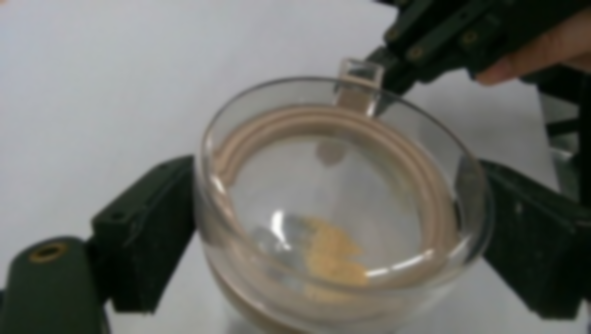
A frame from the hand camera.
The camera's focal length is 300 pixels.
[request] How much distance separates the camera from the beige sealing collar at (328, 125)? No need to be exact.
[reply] The camera is 10 cm from the beige sealing collar at (328, 125).
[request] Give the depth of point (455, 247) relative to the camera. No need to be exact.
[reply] Roughly 8 cm from the viewpoint.
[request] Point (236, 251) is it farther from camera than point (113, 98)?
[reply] No
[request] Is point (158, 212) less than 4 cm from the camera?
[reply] No
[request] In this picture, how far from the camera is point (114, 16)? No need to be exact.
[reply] Depth: 29 cm.
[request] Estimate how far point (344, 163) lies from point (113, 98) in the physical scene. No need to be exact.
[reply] It comes to 21 cm.
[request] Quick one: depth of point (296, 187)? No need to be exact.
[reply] Depth: 10 cm.
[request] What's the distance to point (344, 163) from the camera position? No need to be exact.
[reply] Roughly 10 cm from the viewpoint.
